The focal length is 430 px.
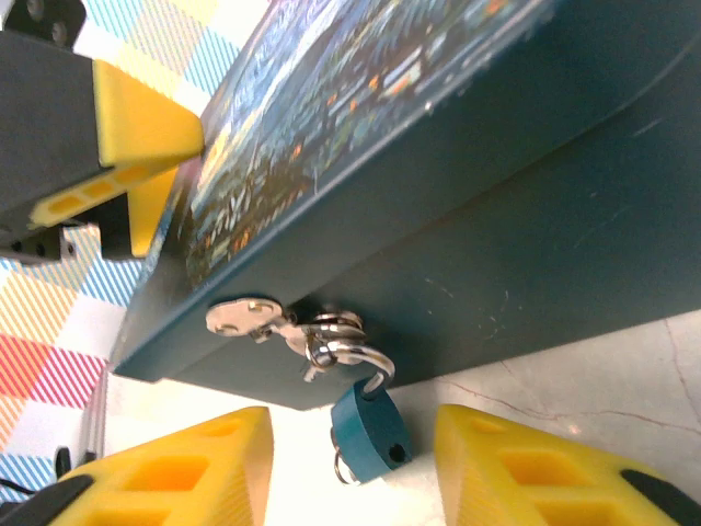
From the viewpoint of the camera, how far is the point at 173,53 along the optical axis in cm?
62.2

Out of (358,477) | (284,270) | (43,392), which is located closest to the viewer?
(284,270)

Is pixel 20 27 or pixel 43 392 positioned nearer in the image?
pixel 20 27

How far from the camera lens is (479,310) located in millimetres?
92

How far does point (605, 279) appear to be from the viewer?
3.11 inches

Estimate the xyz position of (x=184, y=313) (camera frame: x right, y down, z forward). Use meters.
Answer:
(-0.036, 0.011, 0.095)

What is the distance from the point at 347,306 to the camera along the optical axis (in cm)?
9.5

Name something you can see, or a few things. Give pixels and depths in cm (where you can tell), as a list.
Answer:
- key (343, 473)
- hasp (279, 321): 9.3 cm
- padlock (367, 430): 11.2 cm

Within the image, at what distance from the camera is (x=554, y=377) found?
98 millimetres

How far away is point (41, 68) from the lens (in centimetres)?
12.8

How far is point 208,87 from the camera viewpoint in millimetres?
653

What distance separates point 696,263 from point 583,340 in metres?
0.03

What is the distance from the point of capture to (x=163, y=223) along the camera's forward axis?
0.16m

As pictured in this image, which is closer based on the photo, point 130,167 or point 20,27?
point 130,167

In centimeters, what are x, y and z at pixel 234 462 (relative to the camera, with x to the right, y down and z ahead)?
(-1.8, 3.2, 6.8)

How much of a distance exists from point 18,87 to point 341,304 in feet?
0.39

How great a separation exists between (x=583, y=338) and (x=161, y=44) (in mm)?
693

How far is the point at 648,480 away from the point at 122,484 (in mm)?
76
